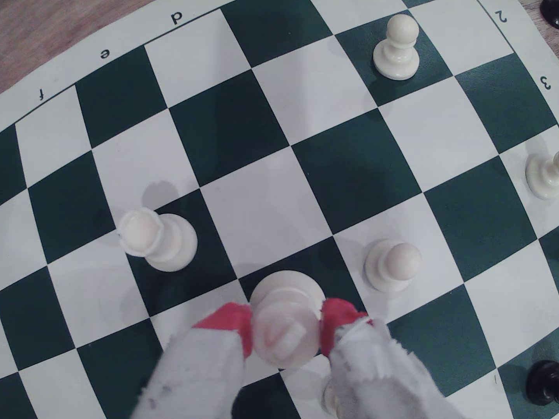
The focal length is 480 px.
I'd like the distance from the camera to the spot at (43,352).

17.3 cm

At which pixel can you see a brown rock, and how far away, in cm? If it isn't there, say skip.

skip

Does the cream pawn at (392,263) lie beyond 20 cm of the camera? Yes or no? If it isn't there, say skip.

no

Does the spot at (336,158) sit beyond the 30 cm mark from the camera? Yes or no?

no

